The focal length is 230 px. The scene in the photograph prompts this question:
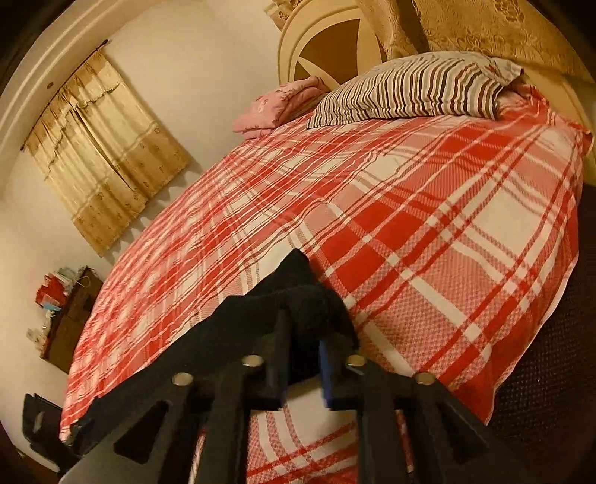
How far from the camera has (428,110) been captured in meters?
0.285

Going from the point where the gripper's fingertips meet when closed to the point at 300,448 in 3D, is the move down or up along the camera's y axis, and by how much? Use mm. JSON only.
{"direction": "down", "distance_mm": 59}

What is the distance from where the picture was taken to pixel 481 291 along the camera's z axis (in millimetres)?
86

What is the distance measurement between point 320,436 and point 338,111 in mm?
658

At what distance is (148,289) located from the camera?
47.8cm

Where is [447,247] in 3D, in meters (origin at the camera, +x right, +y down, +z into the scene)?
(0.086, -0.005, 0.114)

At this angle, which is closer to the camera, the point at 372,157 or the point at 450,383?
the point at 450,383

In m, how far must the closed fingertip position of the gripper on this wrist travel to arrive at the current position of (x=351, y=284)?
0.039

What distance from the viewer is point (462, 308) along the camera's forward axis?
0.088 m

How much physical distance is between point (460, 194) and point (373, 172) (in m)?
0.118

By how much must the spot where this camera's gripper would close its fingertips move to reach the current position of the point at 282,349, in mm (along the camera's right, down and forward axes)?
(-8, 1, -43)

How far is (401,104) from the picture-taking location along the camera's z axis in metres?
0.336

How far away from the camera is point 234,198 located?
541 mm

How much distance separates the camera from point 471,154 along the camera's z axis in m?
0.144

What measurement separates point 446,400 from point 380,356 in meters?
0.050

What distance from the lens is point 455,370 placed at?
7.4 centimetres

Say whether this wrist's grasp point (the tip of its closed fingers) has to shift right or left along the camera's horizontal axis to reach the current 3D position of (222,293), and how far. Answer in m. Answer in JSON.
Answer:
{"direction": "left", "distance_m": 0.090}

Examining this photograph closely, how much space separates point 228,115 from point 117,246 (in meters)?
1.795

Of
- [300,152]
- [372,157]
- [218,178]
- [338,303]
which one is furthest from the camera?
[218,178]

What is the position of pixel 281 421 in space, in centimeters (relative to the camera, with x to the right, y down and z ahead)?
(-1.0, 8.9, 10.0)

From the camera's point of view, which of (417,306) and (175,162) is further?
(175,162)

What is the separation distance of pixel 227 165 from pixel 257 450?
42.06 inches

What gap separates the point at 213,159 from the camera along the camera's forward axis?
196.5 centimetres

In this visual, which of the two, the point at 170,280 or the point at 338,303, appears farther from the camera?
the point at 170,280

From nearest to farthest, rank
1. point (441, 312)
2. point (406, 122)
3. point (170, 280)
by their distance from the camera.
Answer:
point (441, 312) → point (406, 122) → point (170, 280)

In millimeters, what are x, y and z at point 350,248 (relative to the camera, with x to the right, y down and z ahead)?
(37, -6, 167)

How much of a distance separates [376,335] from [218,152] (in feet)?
7.433
